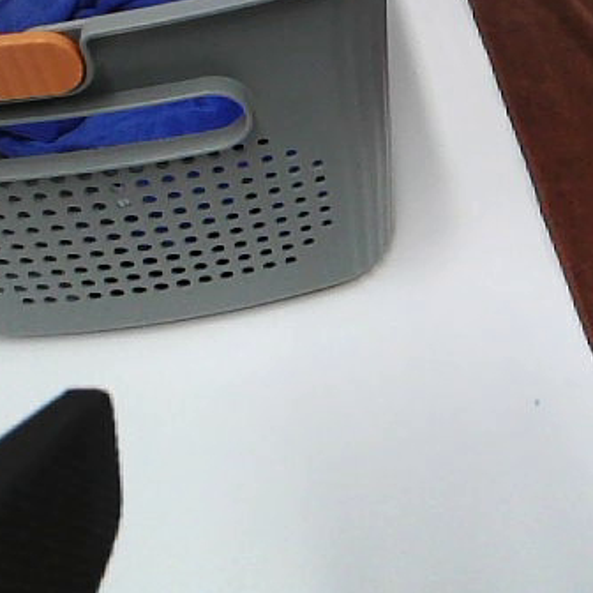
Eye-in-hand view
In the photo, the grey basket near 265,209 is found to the left of the gripper.
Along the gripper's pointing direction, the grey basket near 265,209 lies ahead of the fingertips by 26 cm.
